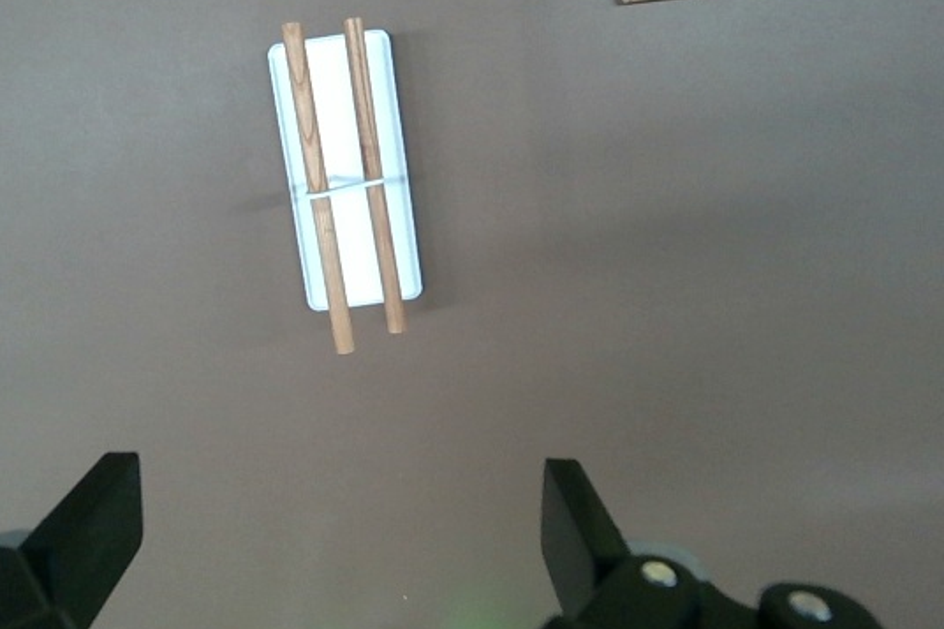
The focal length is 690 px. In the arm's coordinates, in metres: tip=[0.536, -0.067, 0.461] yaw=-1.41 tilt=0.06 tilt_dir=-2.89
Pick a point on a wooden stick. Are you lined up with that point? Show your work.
Wooden stick: at (354, 36)
Where the gripper would land: (370, 239)
Error right in the picture ≈ -0.006 m
Error up in the picture ≈ 0.157 m
Picture right, in the arm's axes = (cos(yaw), sin(yaw)) = (cos(-1.41), sin(-1.41)) = (0.160, -0.987)
Picture up, in the arm's axes = (-sin(yaw), cos(yaw)) = (0.987, 0.160)
Move = error right · picture right + error up · picture up = -0.006 · (0.160, -0.987) + 0.157 · (0.987, 0.160) = (0.154, 0.031) m
Target = tip + move = (0.536, -0.067) + (0.154, 0.031) = (0.690, -0.036) m
Length of the move = √(0.154² + 0.031²) = 0.157 m
Lined up (within 0.02 m)? 0.157 ≥ 0.02, so no
